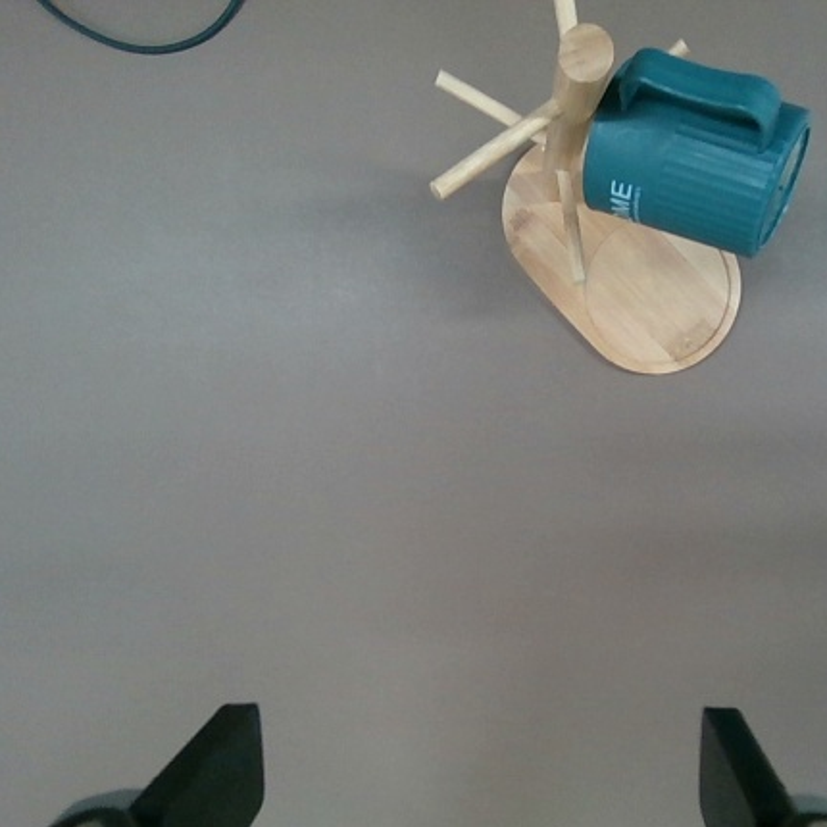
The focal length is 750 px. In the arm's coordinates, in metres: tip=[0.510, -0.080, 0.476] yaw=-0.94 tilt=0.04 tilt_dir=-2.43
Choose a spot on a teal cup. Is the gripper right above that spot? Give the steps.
Teal cup: at (695, 149)
Where the gripper would land: (513, 469)
Gap right in the picture ≈ 0.095 m
Gap up in the picture ≈ 0.186 m
Picture right, in the arm's axes = (cos(yaw), sin(yaw)) = (cos(-0.94), sin(-0.94)) = (0.590, -0.808)
Picture up, in the arm's axes = (-sin(yaw), cos(yaw)) = (0.808, 0.590)
Move = gap right × picture right + gap up × picture up = 0.095 × (0.590, -0.808) + 0.186 × (0.808, 0.590) = (0.206, 0.033) m
Target = tip + move = (0.510, -0.080) + (0.206, 0.033) = (0.716, -0.047) m
Distance to move = √(0.206² + 0.033²) = 0.209 m
Lined up (within 0.02 m)? 0.209 ≥ 0.02, so no
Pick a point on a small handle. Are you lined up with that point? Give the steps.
Small handle: at (741, 97)
Where the gripper would land: (513, 469)
Gap right in the picture ≈ 0.111 m
Gap up in the picture ≈ 0.203 m
Picture right, in the arm's axes = (cos(yaw), sin(yaw)) = (cos(-0.94), sin(-0.94)) = (0.590, -0.808)
Picture up, in the arm's axes = (-sin(yaw), cos(yaw)) = (0.808, 0.590)
Move = gap right × picture right + gap up × picture up = 0.111 × (0.590, -0.808) + 0.203 × (0.808, 0.590) = (0.230, 0.030) m
Target = tip + move = (0.510, -0.080) + (0.230, 0.030) = (0.740, -0.050) m
Distance to move = √(0.230² + 0.030²) = 0.232 m
Lined up (within 0.02 m)? 0.232 ≥ 0.02, so no
